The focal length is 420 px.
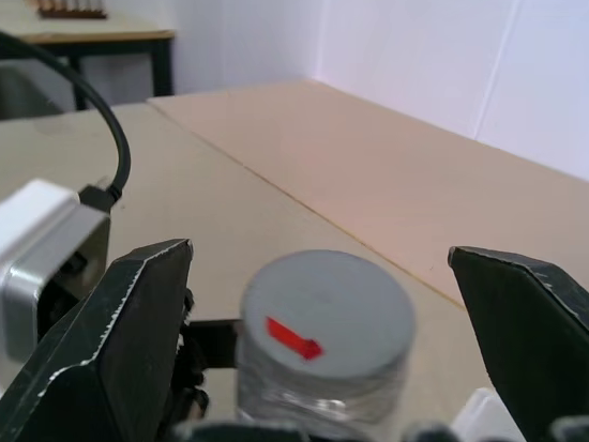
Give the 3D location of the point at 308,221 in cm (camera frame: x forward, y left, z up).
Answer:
(44.6, -1.5, 0.0)

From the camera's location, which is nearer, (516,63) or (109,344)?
(109,344)

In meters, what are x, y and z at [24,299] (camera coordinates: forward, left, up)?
(0.109, 0.071, -0.021)

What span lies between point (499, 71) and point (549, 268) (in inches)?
26.87

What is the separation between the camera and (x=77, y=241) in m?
0.13

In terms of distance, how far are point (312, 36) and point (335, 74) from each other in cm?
10.1

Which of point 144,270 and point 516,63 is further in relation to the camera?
point 516,63

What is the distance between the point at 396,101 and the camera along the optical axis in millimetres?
794

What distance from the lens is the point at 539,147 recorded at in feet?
2.11

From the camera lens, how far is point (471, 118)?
2.309 feet

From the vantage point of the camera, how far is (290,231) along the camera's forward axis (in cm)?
42.7

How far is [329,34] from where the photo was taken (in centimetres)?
86.1

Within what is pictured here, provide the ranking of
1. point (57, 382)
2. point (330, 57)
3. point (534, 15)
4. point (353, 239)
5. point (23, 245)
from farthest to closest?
point (330, 57) → point (534, 15) → point (353, 239) → point (23, 245) → point (57, 382)

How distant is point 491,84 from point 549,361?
700 mm

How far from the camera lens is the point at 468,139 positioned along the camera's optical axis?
0.72 metres

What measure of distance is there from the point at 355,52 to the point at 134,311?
85.2cm

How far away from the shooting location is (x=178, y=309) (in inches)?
3.69
